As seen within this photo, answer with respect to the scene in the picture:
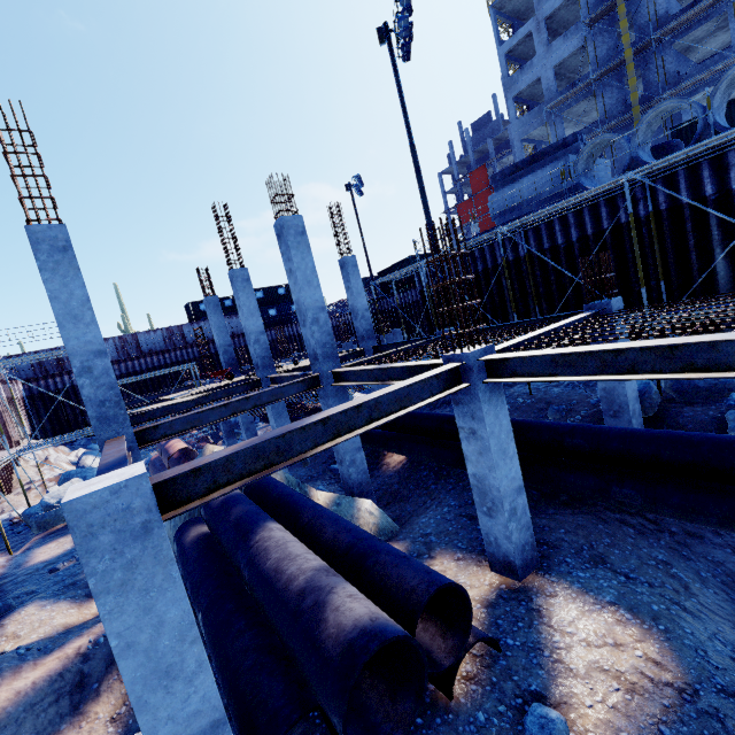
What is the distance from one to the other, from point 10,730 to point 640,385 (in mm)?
14201

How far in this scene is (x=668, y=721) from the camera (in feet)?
12.4

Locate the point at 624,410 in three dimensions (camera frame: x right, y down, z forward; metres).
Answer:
(6.11, 1.03, 8.75)

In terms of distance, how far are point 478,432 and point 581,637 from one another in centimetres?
289

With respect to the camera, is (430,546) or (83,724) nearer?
(83,724)

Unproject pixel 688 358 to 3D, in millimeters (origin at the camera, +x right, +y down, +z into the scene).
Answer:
(3267, -88, 3740)

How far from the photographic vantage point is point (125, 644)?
306 cm

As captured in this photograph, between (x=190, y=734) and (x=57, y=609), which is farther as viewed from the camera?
(x=57, y=609)

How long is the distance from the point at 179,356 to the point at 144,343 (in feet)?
12.8

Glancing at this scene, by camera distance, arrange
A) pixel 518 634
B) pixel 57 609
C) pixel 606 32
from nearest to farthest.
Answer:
1. pixel 518 634
2. pixel 57 609
3. pixel 606 32

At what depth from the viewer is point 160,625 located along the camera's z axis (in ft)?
10.5

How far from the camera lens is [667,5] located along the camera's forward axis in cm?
2744

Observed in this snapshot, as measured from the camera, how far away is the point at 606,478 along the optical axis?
6590 mm

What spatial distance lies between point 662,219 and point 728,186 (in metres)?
1.47

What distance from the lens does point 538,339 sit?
7156 mm

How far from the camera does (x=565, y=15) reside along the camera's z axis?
33000 mm

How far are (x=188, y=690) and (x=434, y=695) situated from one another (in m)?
2.80

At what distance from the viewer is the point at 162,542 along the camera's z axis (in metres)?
3.25

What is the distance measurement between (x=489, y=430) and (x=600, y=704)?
10.8 ft

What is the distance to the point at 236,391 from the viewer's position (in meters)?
13.6

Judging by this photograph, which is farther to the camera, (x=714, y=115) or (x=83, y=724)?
(x=714, y=115)

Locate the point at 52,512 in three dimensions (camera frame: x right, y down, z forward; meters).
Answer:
(-11.67, 5.38, 13.60)

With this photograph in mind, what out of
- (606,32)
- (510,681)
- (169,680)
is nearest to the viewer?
(169,680)
